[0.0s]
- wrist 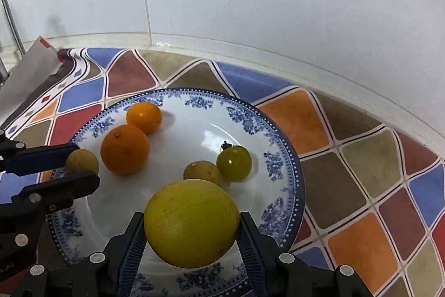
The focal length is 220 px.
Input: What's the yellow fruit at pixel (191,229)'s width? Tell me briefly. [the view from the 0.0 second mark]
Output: Close to 4.8 cm.
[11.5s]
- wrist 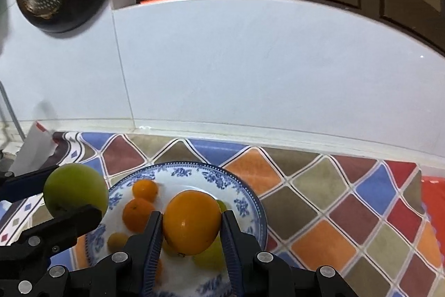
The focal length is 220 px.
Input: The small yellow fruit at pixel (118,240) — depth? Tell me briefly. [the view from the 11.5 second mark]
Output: Somewhere near 21.9 cm.
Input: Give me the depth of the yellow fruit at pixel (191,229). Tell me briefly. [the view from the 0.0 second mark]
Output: That's 9.5 cm.
